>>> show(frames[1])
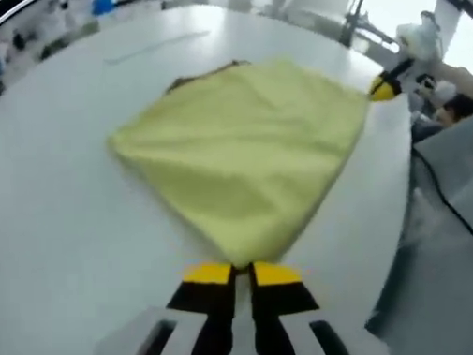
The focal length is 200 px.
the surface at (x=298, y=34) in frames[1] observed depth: 53.3 cm
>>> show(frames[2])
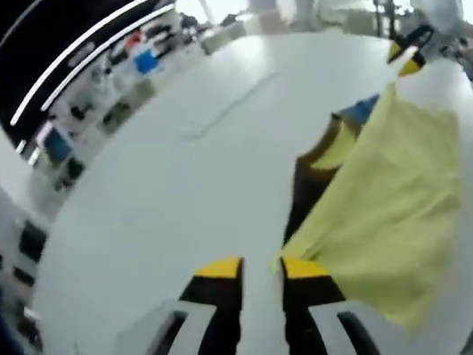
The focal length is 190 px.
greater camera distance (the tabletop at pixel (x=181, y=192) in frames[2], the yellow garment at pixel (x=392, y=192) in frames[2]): The tabletop
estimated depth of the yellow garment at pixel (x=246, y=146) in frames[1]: 18.9 cm
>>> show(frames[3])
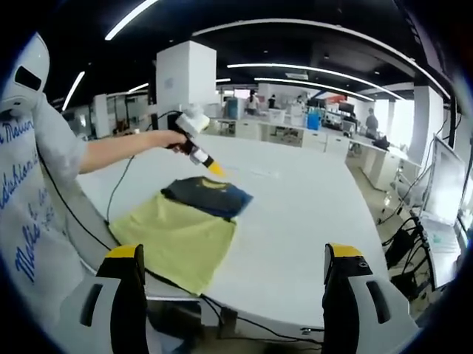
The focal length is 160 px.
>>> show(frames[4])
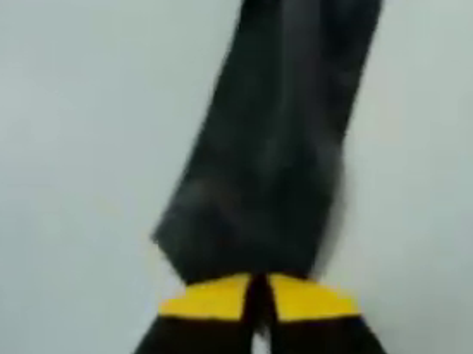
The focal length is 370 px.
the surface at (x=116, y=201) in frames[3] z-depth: 49.6 cm
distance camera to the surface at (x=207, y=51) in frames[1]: 34.8 cm
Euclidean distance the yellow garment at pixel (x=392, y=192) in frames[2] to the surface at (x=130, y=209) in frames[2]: 44.6 cm
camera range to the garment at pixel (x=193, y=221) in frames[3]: 43.0 cm
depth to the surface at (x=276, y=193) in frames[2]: 23.7 cm
